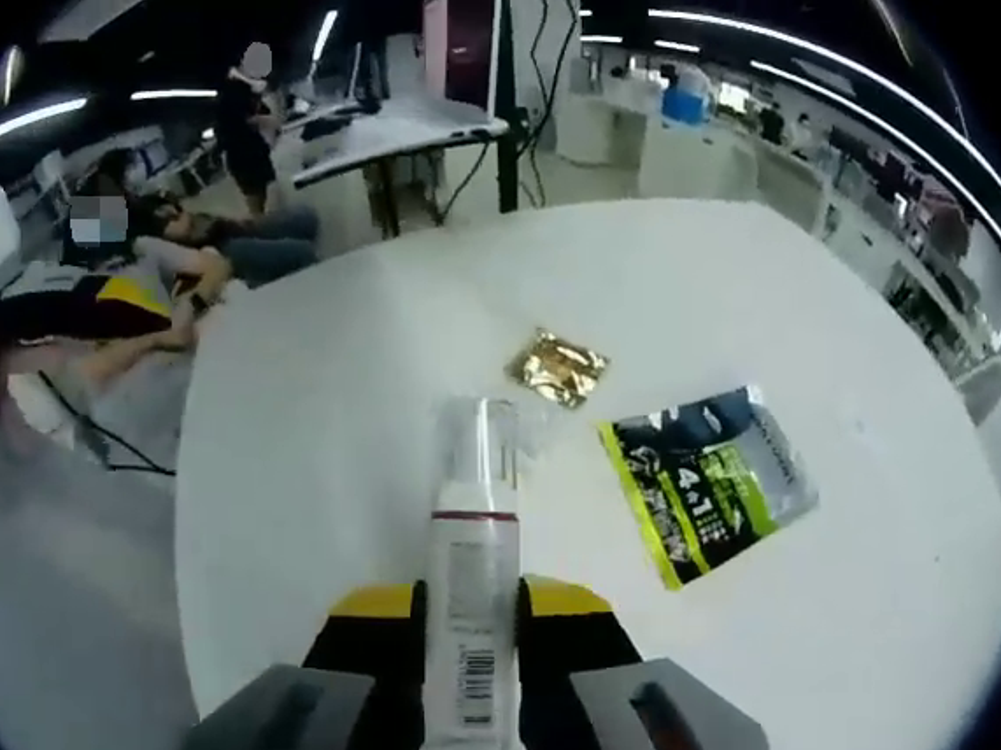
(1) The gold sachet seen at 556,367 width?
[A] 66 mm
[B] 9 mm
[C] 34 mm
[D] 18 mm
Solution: A
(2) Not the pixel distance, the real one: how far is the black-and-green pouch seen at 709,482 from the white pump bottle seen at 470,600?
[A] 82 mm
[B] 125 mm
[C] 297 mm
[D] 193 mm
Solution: D
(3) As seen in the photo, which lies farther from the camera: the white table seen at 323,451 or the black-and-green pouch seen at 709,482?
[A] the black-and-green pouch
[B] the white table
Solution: B
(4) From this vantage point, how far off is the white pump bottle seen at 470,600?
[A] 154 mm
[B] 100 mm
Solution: B
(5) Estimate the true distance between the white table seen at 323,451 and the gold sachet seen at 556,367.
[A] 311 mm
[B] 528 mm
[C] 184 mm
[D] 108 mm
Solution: C
